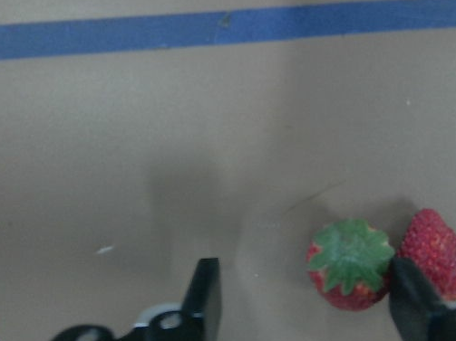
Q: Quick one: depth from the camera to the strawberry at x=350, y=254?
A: 142mm
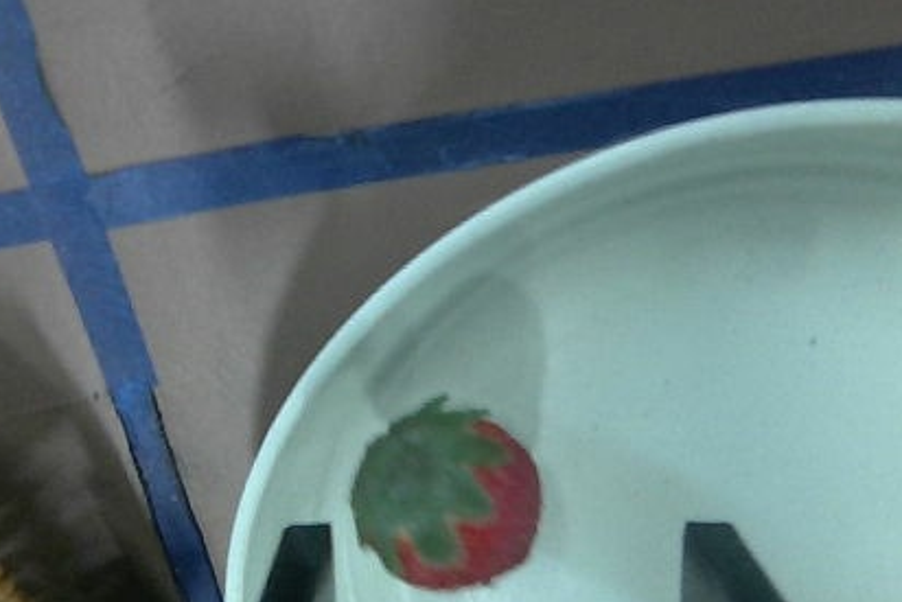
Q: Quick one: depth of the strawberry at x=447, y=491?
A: 168mm
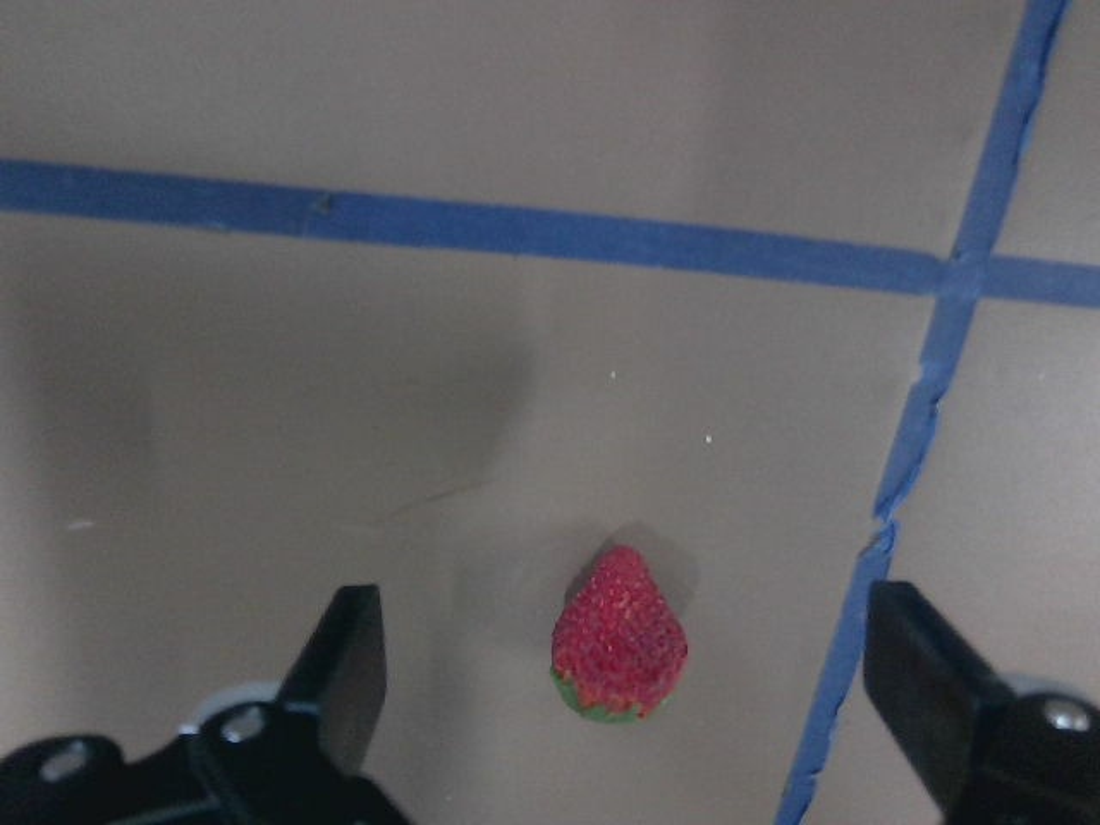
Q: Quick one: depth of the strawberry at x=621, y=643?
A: 178mm
